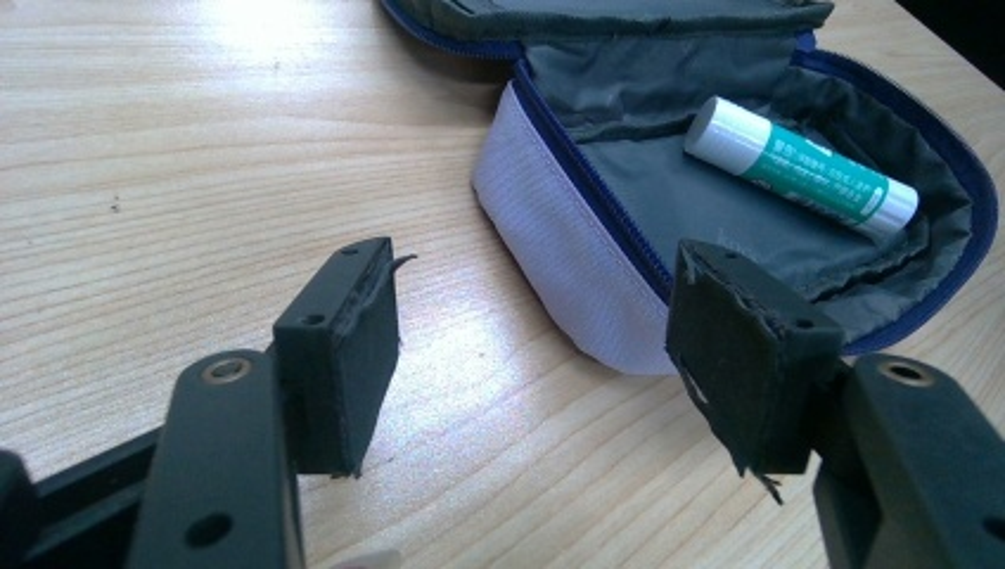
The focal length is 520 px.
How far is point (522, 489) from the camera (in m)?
0.14
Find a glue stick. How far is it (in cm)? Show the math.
Location: (733, 138)
Endpoints: (695, 121), (906, 220)
Apparent size = sqrt((906 - 695)^2 + (220 - 121)^2) = 233 px
Physical size ≈ 9.5 cm
Distance = focal length * physical size / apparent size = 520 * 9.5 / 233 = 21.2 cm
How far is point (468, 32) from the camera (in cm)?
18.2
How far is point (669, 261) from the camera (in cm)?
18.5
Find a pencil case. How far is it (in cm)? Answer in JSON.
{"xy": [596, 193], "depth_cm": 14.0}
